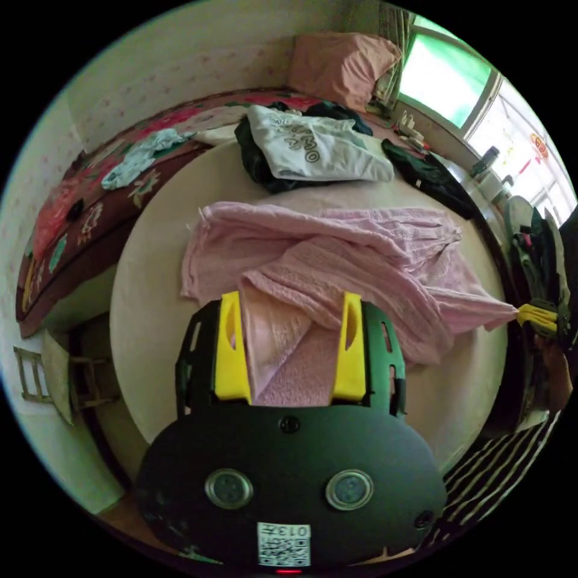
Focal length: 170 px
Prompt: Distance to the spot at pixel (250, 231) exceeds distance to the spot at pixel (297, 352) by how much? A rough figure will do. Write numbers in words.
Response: one inch

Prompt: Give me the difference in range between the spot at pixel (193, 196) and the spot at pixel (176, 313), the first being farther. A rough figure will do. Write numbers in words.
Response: two inches

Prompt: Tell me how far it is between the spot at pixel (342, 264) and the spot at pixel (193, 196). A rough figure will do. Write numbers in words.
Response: eleven inches

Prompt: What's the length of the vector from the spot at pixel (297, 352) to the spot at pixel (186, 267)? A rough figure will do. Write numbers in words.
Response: seven inches

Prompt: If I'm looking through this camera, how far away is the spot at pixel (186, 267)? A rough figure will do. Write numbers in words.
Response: eight inches

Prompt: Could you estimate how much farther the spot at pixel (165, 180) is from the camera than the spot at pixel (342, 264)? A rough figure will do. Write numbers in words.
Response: five inches

